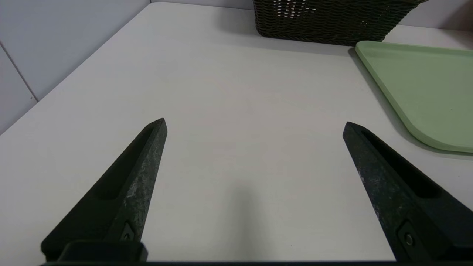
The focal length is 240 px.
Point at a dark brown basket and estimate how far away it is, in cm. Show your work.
Position in the image: (342, 22)
Edges: (255, 22), (398, 22)
Size in pixels = 398 - 255 = 143 px
Real size ≈ 24.2 cm
Distance = focal length · real size / size in pixels = 240 · 24.2 / 143 = 40.6 cm
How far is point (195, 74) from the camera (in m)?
0.337
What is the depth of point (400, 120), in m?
0.291
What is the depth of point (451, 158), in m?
0.249
